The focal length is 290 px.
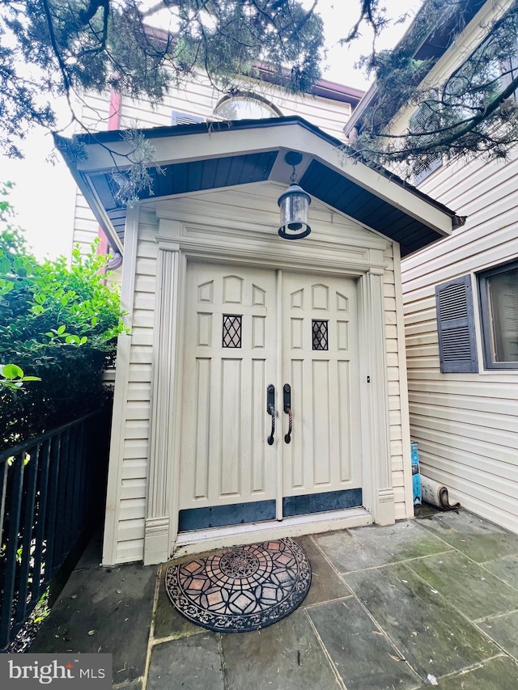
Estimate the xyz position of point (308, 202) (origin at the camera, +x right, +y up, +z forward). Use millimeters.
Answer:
(384, 1099, 2215)

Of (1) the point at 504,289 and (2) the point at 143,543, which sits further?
(1) the point at 504,289

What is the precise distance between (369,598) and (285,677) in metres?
0.67

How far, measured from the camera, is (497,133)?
1.89 m

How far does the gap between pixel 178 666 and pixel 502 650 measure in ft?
4.89

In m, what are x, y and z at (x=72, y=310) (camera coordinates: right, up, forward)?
(-1.06, 0.20, 1.63)

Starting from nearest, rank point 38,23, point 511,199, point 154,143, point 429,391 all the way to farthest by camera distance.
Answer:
point 38,23 < point 154,143 < point 511,199 < point 429,391

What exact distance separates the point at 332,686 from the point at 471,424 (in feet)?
8.19

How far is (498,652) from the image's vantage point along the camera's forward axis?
1331mm

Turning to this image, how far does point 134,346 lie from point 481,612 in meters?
2.61

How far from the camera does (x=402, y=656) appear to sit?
1.31m

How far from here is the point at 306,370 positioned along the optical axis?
8.30ft

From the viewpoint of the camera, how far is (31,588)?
1408mm

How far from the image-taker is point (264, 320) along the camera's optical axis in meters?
2.46

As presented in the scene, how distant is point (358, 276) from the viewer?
8.89ft

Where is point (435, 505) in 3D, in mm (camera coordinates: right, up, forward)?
(1752, -1596, 2846)

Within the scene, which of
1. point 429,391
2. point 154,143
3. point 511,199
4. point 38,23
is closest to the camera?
point 38,23

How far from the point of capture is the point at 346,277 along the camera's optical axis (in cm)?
272

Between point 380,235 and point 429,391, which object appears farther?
point 429,391

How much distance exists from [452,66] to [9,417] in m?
5.20

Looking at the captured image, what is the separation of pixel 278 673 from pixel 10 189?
2.57 metres

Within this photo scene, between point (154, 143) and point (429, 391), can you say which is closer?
point (154, 143)

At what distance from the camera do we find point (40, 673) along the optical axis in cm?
119
